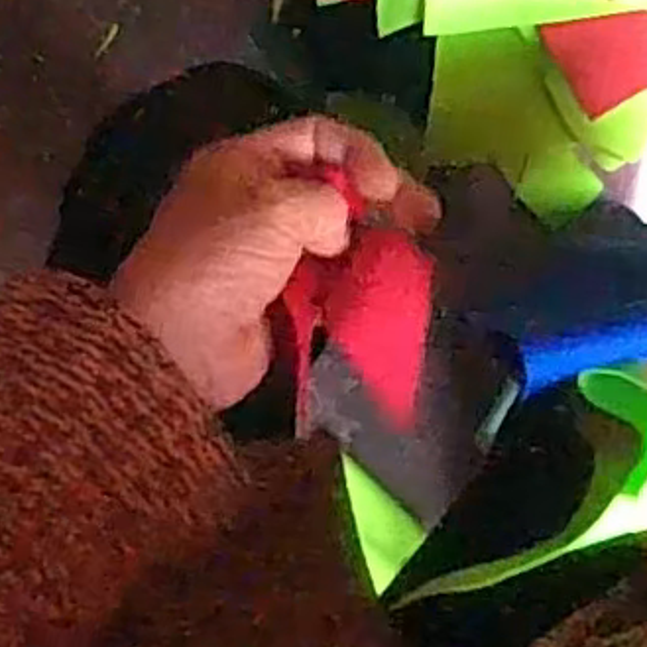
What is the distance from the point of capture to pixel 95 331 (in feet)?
1.101

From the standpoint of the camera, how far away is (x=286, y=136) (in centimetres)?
39.3

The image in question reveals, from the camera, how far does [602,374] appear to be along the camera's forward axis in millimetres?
348

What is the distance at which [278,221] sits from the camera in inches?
14.44

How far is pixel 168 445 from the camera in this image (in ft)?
1.112

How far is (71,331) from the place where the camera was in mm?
335

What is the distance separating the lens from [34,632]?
0.314 m

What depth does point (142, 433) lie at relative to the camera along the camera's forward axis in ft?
1.098
